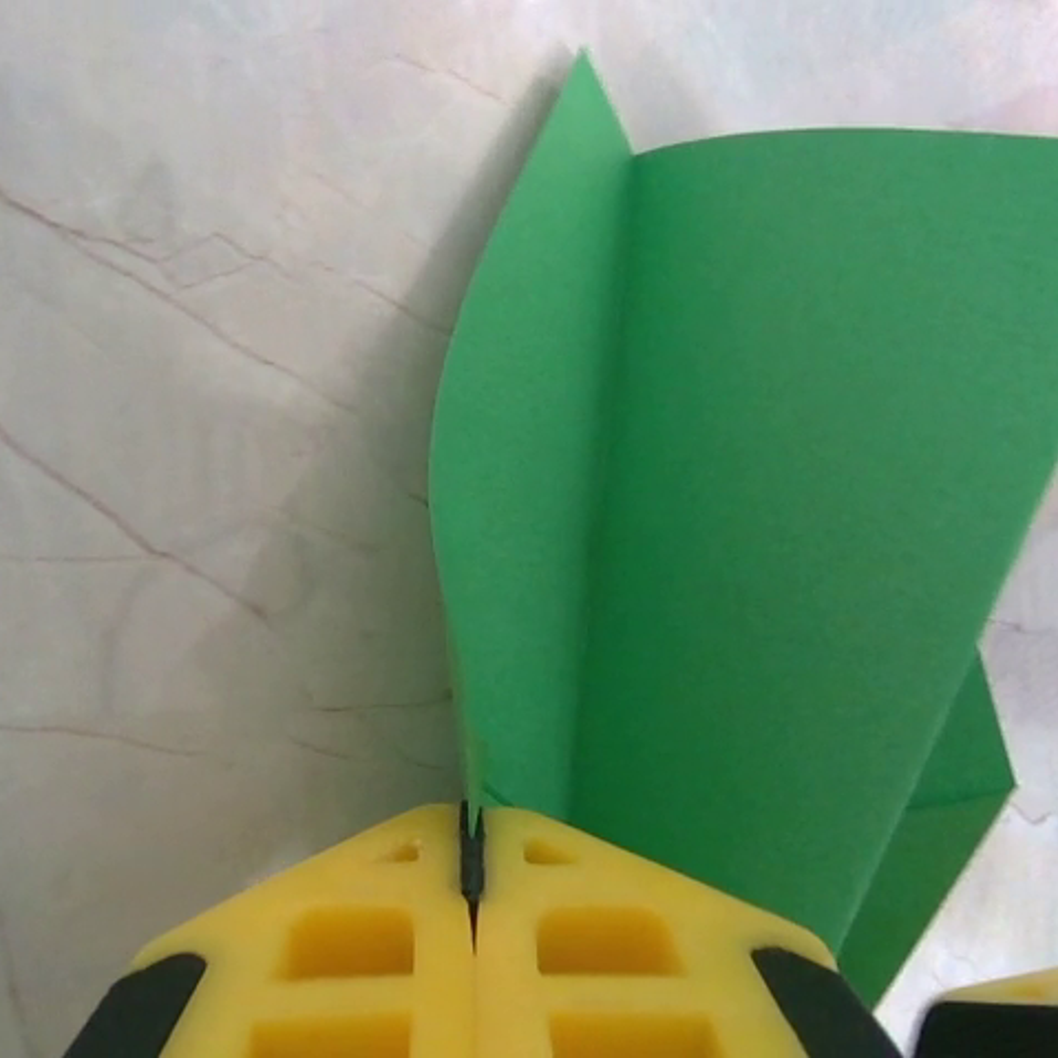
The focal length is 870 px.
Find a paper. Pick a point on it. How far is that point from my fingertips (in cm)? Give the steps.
Where the fingertips would meet: pixel (474, 859), depth ≈ 9.3 cm
Paper: pixel (767, 383), depth ≈ 10.7 cm
Ahead = object depth - fingertip depth = 10.7 - 9.3 = 1.4 cm
Right of the fingertips ≈ 3.6 cm
Down from the fingertips ≈ -5.3 cm
Distance = √(ahead² + right² + down²) = √(1.4² + 3.6² + (-5.3)²) = 6.6 cm
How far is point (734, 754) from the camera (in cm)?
10.5
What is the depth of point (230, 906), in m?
0.070
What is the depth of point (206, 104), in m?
0.095
